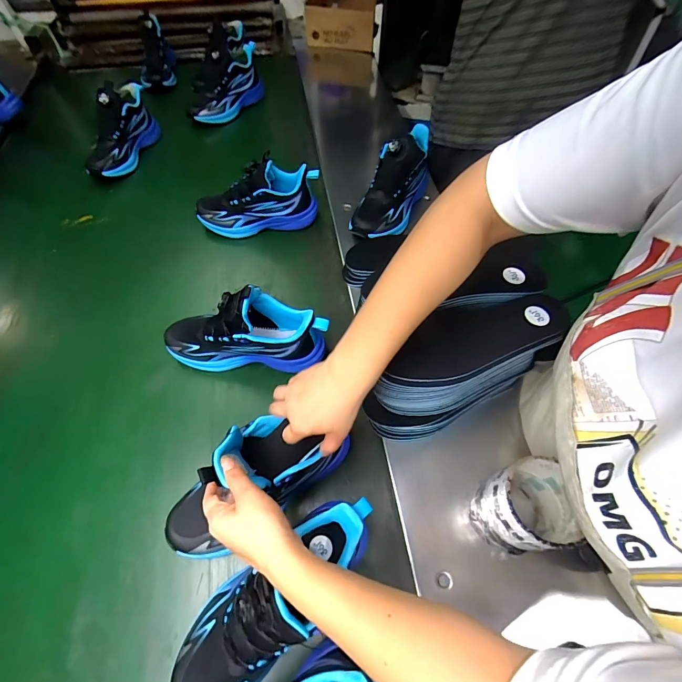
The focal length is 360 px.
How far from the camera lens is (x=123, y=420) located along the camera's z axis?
540mm

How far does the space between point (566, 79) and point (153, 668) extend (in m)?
1.108

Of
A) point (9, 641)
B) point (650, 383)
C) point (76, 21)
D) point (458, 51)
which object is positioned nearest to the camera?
point (650, 383)

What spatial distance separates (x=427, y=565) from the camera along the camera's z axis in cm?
55.2

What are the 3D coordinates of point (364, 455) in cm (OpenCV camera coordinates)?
(3.4, 16.1, 49.9)

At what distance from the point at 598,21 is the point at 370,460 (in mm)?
830

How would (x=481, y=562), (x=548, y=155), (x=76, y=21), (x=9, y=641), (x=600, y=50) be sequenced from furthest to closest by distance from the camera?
(x=76, y=21), (x=600, y=50), (x=481, y=562), (x=9, y=641), (x=548, y=155)

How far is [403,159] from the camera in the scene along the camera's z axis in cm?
62.1

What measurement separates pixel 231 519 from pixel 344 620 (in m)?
0.122

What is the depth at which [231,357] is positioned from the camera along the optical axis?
545 millimetres

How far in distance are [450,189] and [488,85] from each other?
2.049ft

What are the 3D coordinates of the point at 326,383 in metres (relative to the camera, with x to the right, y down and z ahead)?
(-0.013, 0.040, 0.332)

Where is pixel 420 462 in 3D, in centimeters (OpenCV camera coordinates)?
(13.3, 20.5, 59.9)

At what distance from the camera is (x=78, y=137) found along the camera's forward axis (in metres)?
1.114

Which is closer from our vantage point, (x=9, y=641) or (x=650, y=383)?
(x=650, y=383)

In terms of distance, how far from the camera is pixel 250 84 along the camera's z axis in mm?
933

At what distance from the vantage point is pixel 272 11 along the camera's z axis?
1.092 meters

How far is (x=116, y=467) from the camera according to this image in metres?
0.509

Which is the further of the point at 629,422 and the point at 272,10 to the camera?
the point at 272,10

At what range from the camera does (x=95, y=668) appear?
39.0cm

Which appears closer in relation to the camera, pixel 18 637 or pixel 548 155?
pixel 548 155

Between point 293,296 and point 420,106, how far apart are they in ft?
3.090

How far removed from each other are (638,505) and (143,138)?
41.95 inches
